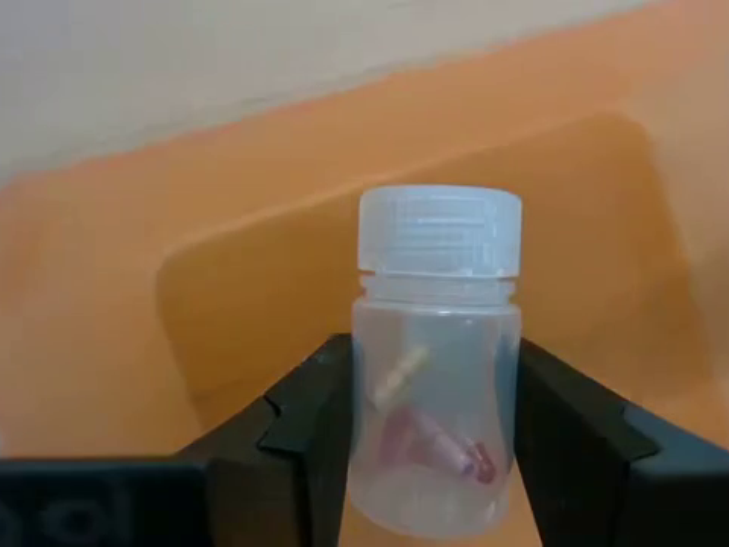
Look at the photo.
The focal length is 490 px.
How far does the translucent white-capped pill bottle at (436, 386) lie from the point of view of this shot? I need it in inches.
3.5 in

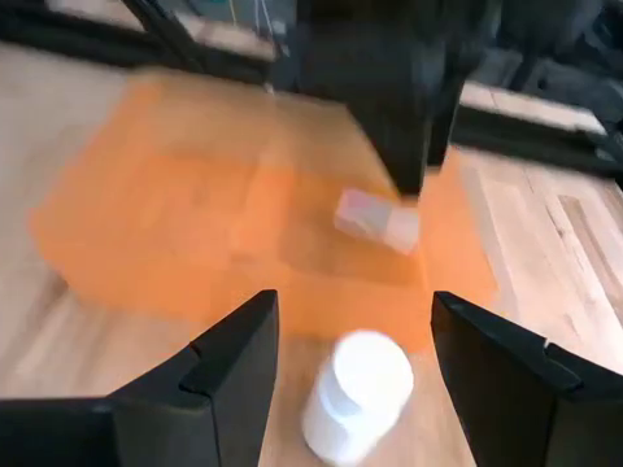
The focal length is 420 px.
How far does the white bottle at (361, 380) lie from the point of view of this shot? I need it in inches.
7.0 in

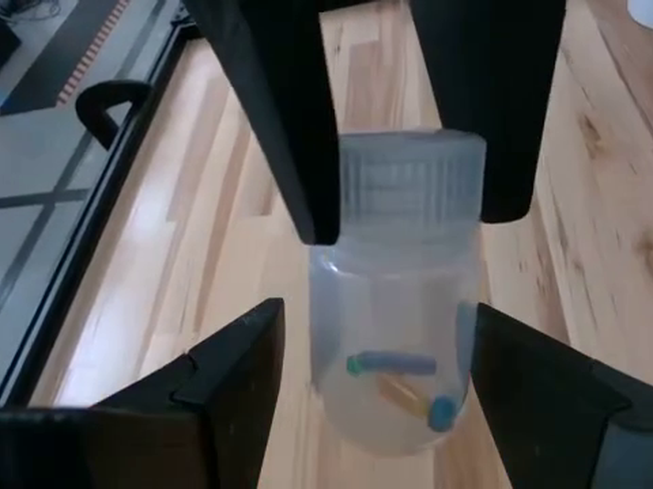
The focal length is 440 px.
How far does the translucent white pill bottle at (395, 326) lie from the point of view of this shot? I need it in inches.
3.0 in

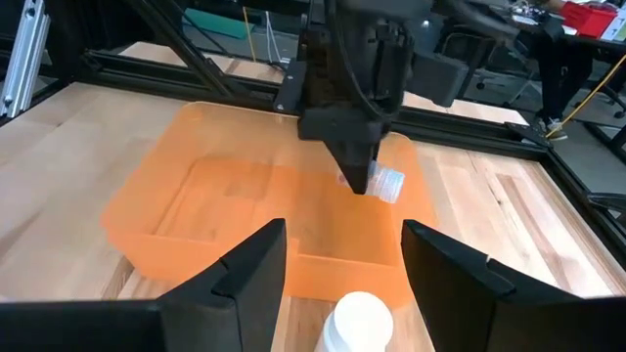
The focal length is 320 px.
How far does the basket at (225, 211) lie from the point of view of this shot? I need it in inches.
12.7 in

